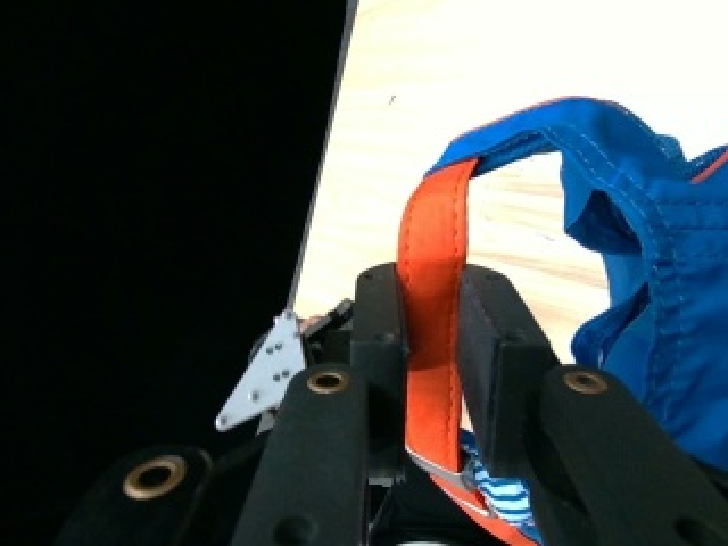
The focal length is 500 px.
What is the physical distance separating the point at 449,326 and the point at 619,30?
40.6cm

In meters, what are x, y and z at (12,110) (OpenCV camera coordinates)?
(-0.604, -0.280, 0.873)

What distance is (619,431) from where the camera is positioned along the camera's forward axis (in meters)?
0.059

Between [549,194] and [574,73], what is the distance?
0.356ft

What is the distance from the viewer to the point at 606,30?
410 mm

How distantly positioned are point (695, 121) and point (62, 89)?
0.984 metres

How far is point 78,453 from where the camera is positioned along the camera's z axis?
112.3 cm

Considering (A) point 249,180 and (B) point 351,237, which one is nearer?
(B) point 351,237

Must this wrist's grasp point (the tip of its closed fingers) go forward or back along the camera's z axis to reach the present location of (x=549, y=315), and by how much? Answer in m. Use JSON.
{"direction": "forward", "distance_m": 0.315}

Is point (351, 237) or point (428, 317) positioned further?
point (351, 237)

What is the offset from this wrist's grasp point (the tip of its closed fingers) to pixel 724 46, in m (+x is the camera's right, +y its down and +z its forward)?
(0.248, -0.171, 0.233)

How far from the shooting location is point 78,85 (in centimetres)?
91.9

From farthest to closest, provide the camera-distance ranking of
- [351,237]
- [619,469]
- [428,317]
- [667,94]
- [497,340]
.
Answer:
1. [351,237]
2. [667,94]
3. [428,317]
4. [497,340]
5. [619,469]

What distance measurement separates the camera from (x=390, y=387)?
0.079 meters

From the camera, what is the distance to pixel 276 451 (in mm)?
59

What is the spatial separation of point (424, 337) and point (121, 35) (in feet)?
3.420

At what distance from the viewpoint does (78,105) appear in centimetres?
92.8

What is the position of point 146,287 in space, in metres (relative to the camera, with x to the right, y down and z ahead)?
(-0.471, 0.032, 1.096)

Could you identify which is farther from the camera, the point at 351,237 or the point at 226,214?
the point at 226,214

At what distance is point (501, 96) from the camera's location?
1.582 ft

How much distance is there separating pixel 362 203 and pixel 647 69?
0.335m

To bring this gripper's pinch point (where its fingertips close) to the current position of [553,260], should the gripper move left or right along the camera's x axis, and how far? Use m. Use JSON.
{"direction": "right", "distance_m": 0.153}

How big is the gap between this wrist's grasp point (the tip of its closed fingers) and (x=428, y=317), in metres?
0.007

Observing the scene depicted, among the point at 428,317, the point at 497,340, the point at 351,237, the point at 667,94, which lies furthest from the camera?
the point at 351,237

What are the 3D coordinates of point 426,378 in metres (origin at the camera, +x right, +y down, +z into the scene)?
(0.016, 0.027, 0.124)

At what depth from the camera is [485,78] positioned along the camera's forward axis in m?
0.498

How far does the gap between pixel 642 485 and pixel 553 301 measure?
398mm
